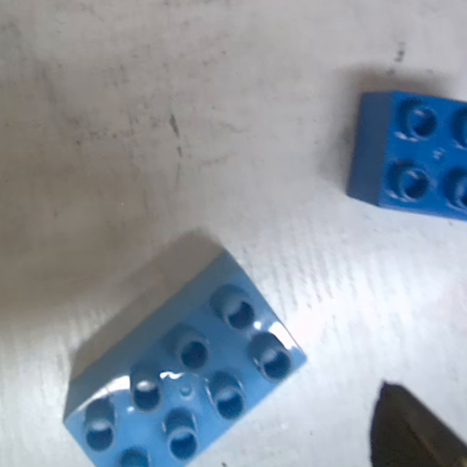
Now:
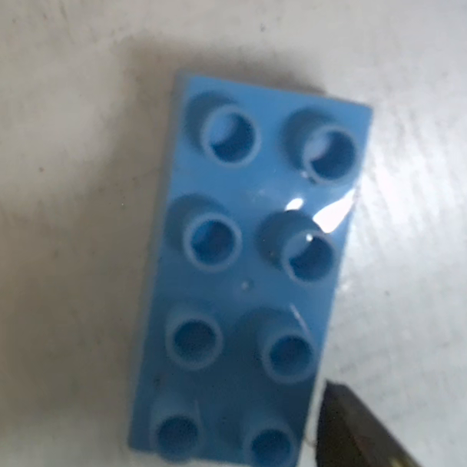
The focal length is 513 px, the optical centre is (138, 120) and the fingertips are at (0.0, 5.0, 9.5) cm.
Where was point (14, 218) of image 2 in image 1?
[72, 350]
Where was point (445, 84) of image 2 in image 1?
[354, 299]
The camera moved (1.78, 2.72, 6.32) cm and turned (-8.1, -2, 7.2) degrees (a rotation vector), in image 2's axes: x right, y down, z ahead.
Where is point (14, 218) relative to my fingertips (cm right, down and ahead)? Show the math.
In image 1: (72, 350)
Lens distortion: small
Corrected for the turn = (72, 350) rotated by (8.1, 2, -7.2) degrees = (116, 272)
Parallax in x = 116 − 14 = 102 px
Pixels from centre = 116 − 138 = -22 px
Depth = (focal length × move right − pixels from centre × move ahead) ÷ parallax = (513 × 1.78 − (-22) × 6.32) ÷ 102 = (913.14 − (-139.04)) ÷ 102 = 1052.18 ÷ 102 = 10.3 cm
Right of the camera ≈ -2.5 cm
Down from the camera ≈ 1.8 cm
Offset = (right, down, depth) − fingertips = (-2.5, 1.8, 10.3) − (0.0, 5.0, 9.5) = (-2.5, -3.2, 0.8) cm
If I closed now, would that point be between the fingertips? no
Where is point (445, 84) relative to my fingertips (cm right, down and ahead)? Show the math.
In image 1: (354, 299)
Lens distortion: small, but non-square pixels can throw off triangulation
Depth ≈ 10.3 cm
Right of the camera = (x − centre x) × depth ÷ focal length = (445 − 138) × 10.3 ÷ 513 = 6.2 cm
Down from the camera = (y − centre y) × depth ÷ focal length = (84 − 120) × 10.3 ÷ 513 = -0.7 cm
Offset = (right, down, depth) − fingertips = (6.2, -0.7, 10.3) − (0.0, 5.0, 9.5) = (6.2, -5.7, 0.8) cm
If I closed now, would that point be between the fingertips? no
